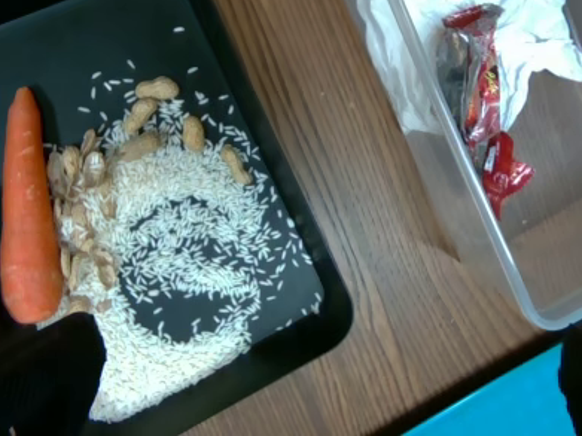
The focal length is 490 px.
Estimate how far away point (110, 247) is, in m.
0.299
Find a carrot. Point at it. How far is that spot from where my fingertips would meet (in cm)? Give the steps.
Where the fingertips would meet: pixel (329, 341), depth ≈ 9.5 cm
Carrot: pixel (32, 280), depth ≈ 26.8 cm
Forward = object depth - fingertip depth = 26.8 - 9.5 = 17.3 cm
Right of the fingertips ≈ -16.8 cm
Down from the fingertips ≈ 2.8 cm
Total distance = √(forward² + right² + down²) = √(17.3² + (-16.8)² + 2.8²) = 24.3 cm
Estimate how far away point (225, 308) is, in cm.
31.9
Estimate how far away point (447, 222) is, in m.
0.353
